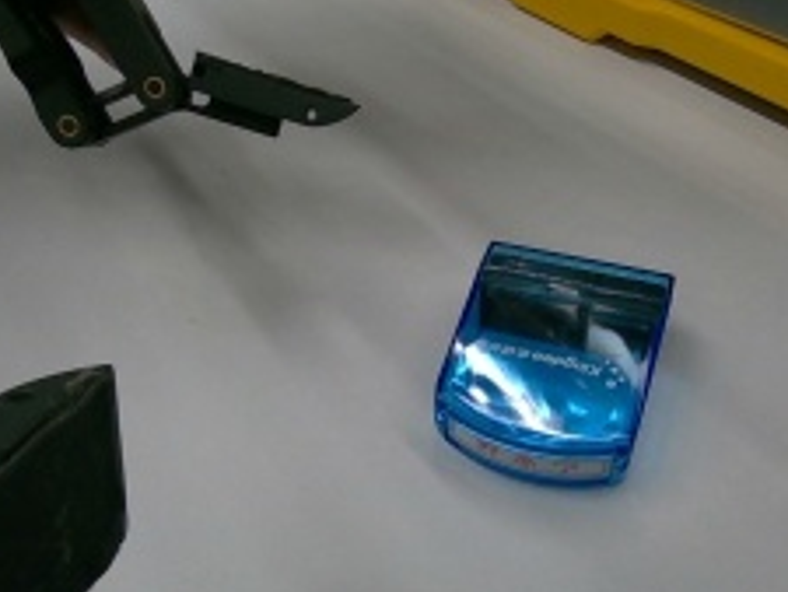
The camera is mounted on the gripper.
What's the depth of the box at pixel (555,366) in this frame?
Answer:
About 179 mm.
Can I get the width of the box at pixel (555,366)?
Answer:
About 47 mm.
